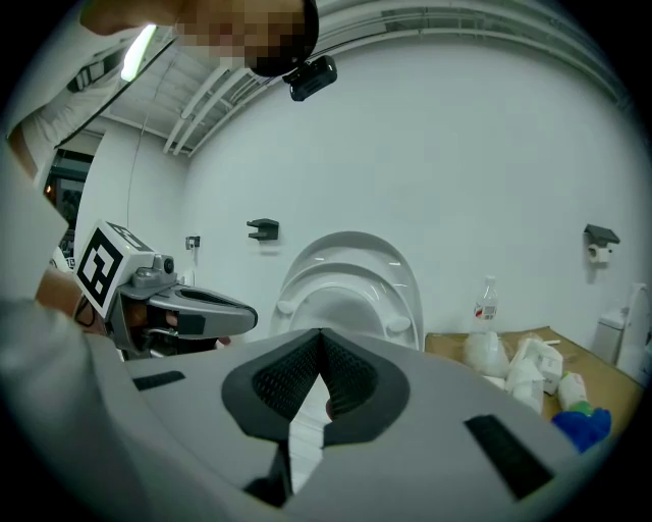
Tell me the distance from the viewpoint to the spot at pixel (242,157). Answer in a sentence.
The estimated depth of the spot at pixel (242,157) from the camera is 104.3 cm.
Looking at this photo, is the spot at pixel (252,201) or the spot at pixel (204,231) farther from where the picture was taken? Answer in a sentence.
Of the spot at pixel (252,201) and the spot at pixel (204,231), the more distant from the viewpoint is the spot at pixel (204,231).
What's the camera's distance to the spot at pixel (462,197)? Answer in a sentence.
The spot at pixel (462,197) sits 42.9 cm from the camera.
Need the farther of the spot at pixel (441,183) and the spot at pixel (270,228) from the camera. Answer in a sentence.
Out of the spot at pixel (441,183) and the spot at pixel (270,228), the one further from the camera is the spot at pixel (270,228).
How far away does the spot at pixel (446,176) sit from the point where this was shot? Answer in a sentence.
Along the camera's viewing axis, the spot at pixel (446,176) is 45.4 cm out.
